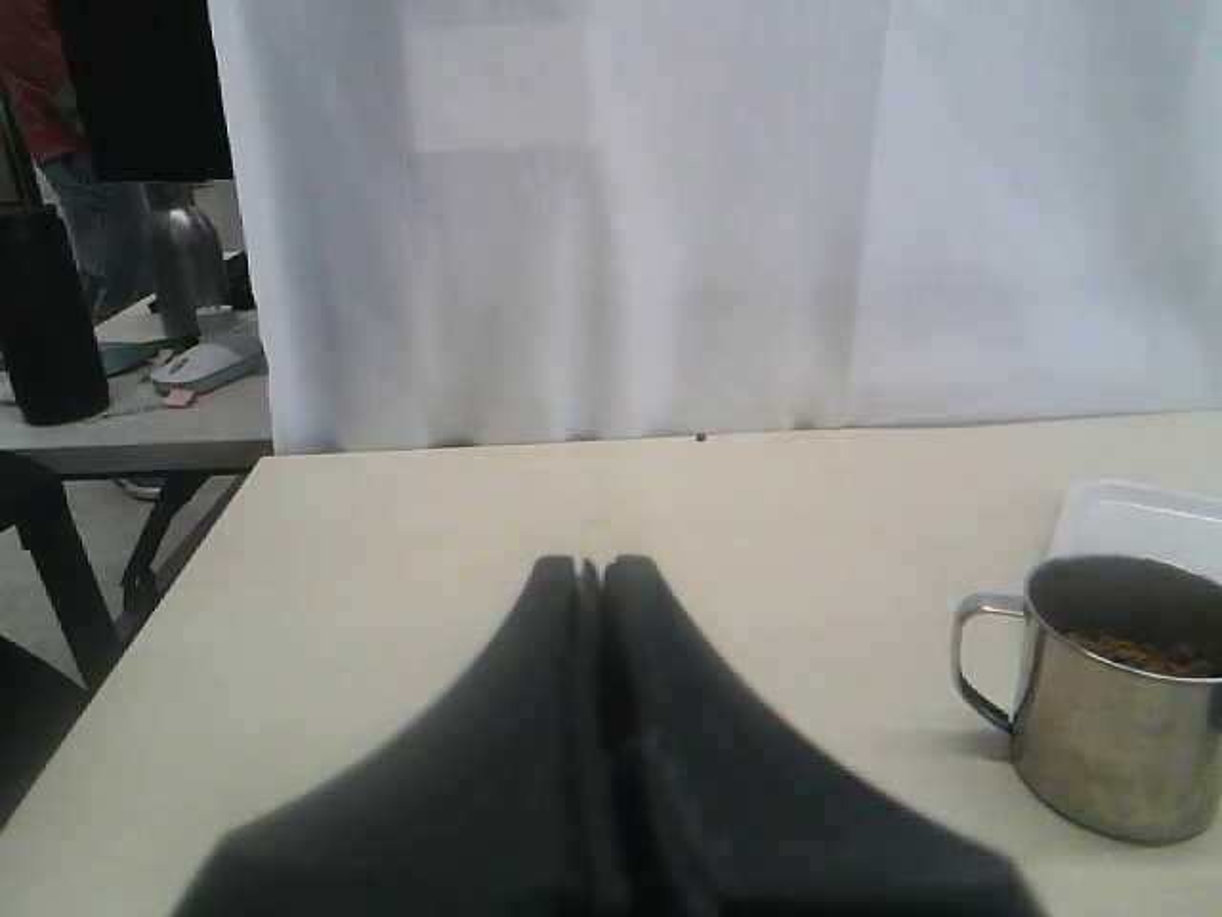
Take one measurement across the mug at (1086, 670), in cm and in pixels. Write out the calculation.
Actual span ≈ 10.0 cm
Edges: (1086, 556), (1086, 826)
Span in the image = 826 − 556 = 270 px
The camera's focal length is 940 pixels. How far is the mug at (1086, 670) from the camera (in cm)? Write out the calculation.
Distance from the camera = focal length × actual span / span in the image = 940 × 10.0 / 270 = 34.8 cm
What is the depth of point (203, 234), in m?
0.940
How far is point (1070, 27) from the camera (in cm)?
58.1
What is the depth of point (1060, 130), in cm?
60.6
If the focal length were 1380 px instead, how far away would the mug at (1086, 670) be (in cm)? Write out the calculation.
Distance from the camera = focal length × actual span / span in the image = 1380 × 10.0 / 270 = 51.1 cm
